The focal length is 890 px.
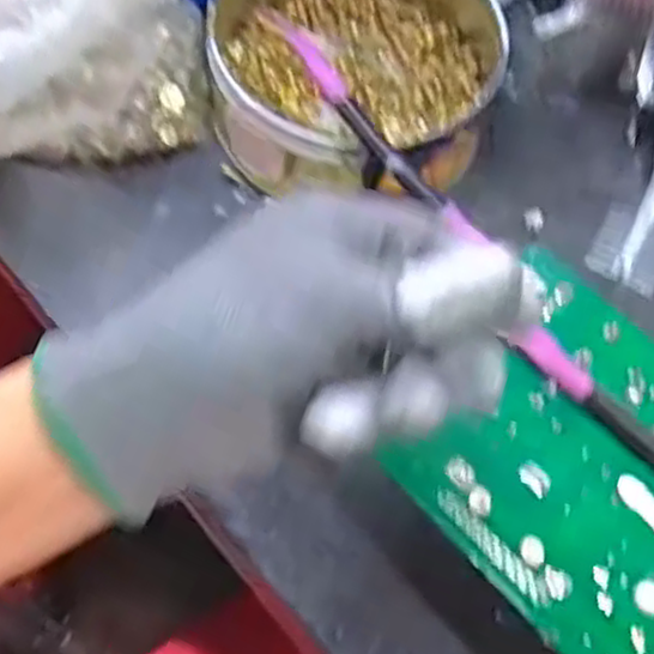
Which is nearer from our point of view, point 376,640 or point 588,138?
point 376,640

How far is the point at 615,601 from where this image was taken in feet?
1.095

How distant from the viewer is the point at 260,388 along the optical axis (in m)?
0.254

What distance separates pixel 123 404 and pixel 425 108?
0.973ft

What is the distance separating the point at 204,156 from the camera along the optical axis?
496mm

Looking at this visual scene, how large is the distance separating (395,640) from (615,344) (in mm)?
157

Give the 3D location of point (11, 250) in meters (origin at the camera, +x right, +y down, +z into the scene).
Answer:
(-0.172, -0.041, 0.479)

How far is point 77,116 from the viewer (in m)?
0.473

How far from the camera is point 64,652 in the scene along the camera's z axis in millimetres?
1037

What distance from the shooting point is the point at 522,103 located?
20.52 inches

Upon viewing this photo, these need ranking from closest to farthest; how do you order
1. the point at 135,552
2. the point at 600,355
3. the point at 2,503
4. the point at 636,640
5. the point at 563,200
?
the point at 2,503 → the point at 636,640 → the point at 600,355 → the point at 563,200 → the point at 135,552

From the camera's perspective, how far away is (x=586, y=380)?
36.1cm

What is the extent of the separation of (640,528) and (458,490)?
0.069 meters

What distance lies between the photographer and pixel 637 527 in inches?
13.61

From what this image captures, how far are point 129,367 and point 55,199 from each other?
0.859ft

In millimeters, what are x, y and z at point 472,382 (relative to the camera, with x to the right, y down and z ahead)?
(41, 16, 254)

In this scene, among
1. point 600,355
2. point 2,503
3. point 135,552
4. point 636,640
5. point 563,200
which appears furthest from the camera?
point 135,552

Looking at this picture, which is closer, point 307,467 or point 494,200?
point 307,467

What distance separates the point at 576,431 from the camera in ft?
1.183

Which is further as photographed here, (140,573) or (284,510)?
(140,573)

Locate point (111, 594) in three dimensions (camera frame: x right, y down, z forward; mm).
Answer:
(-261, 324, 1065)

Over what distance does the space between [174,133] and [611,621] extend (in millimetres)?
321
